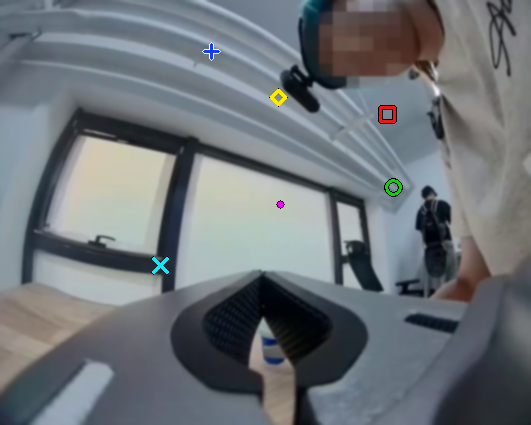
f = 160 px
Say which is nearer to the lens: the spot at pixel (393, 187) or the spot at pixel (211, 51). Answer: The spot at pixel (211, 51)
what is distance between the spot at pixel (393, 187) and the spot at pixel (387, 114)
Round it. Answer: 135cm
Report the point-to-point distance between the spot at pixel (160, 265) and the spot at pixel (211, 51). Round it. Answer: 125cm
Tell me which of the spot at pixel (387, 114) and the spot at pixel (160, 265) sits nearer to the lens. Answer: The spot at pixel (160, 265)
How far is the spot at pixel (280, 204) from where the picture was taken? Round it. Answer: 150cm
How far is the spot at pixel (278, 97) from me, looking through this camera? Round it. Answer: 91cm
